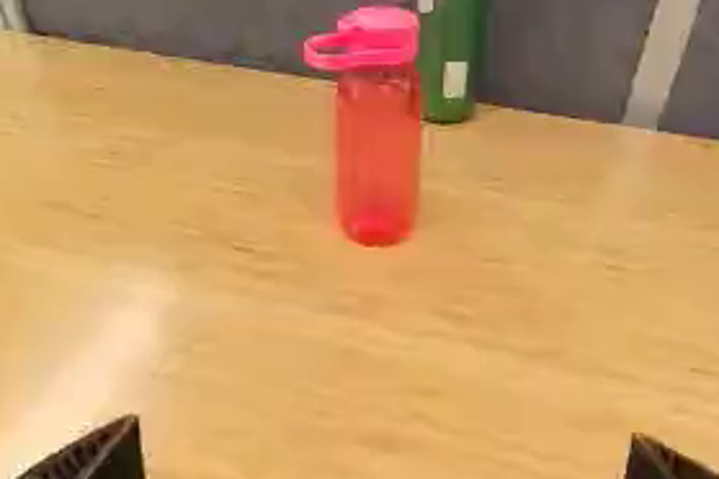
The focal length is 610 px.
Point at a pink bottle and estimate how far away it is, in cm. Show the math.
Location: (367, 52)
Edge pixels: (359, 9), (370, 243)
Size in the image = sqrt((370 - 359)^2 + (243 - 9)^2) = 234 px
Physical size ≈ 17.3 cm
Depth = focal length * physical size / size in the image = 610 * 17.3 / 234 = 45.1 cm
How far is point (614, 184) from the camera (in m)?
0.604
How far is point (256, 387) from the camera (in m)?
0.390
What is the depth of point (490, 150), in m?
0.644
